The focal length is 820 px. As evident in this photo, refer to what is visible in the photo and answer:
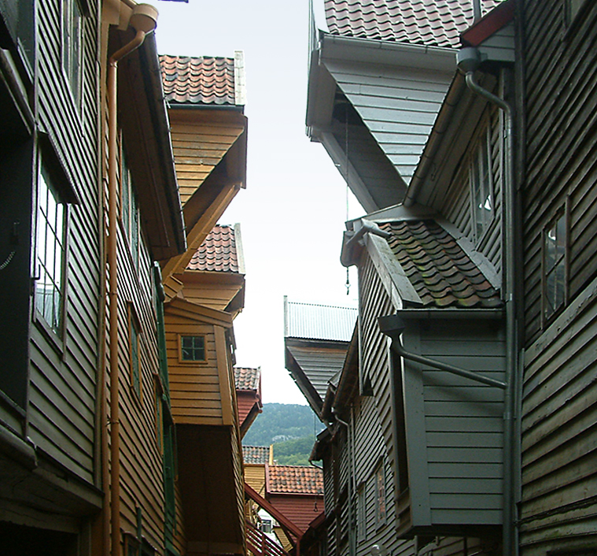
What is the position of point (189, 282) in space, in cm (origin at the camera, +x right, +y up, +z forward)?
(-235, -9, 1749)

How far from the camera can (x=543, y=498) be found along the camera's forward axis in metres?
6.58

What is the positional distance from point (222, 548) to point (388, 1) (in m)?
11.0

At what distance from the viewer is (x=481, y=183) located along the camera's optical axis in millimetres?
9184

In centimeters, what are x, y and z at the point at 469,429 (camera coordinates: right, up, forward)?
(161, -143, 773)

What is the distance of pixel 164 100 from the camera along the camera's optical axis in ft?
31.7

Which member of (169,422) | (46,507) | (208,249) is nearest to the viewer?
(46,507)

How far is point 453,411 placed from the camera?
7854 mm

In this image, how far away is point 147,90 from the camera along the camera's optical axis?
9.41 meters

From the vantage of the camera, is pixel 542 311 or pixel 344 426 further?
pixel 344 426

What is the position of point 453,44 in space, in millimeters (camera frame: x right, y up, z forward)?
(2571, 3870, 13589)

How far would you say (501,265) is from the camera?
27.0ft

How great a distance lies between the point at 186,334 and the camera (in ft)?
48.9

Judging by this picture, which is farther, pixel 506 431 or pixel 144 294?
pixel 144 294

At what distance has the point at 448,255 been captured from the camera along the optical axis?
9474 mm

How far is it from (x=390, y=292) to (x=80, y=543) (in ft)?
13.3

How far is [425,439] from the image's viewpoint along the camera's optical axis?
7684 millimetres

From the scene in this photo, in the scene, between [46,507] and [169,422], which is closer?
[46,507]

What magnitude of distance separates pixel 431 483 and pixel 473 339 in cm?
149

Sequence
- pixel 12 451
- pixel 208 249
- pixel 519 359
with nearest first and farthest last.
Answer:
1. pixel 12 451
2. pixel 519 359
3. pixel 208 249

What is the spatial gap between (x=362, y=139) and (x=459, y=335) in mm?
7183

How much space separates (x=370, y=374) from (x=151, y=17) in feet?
18.6

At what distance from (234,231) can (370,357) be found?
811 cm
